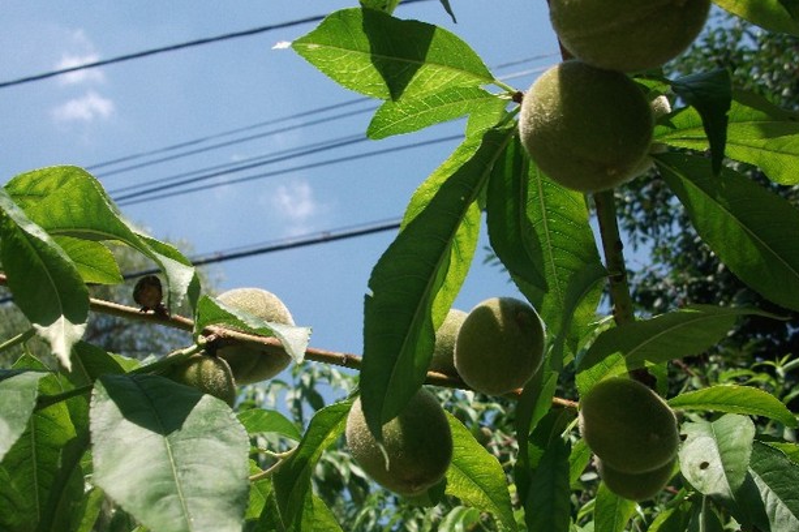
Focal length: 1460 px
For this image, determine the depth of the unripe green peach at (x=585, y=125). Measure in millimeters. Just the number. 501
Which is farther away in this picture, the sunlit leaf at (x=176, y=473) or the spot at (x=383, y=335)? spot at (x=383, y=335)
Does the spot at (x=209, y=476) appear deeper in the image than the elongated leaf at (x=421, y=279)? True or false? False
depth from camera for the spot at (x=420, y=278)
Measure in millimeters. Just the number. 521
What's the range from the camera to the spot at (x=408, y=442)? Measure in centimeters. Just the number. 59.3
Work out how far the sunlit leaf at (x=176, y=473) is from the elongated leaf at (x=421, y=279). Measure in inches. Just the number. 5.4
